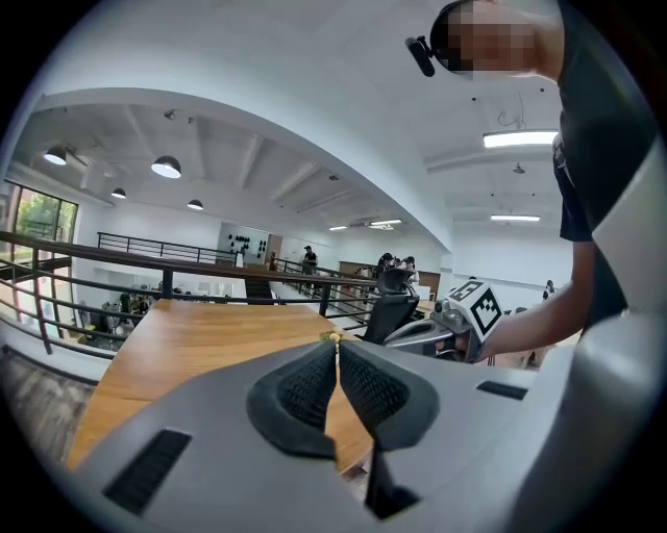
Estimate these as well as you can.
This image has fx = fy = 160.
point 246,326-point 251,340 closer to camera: point 251,340
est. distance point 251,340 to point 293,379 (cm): 64.2
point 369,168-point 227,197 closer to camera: point 369,168
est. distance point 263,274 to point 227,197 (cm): 519.7
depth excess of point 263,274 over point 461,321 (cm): 90.8
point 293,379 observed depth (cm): 6.6
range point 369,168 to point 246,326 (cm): 193.5
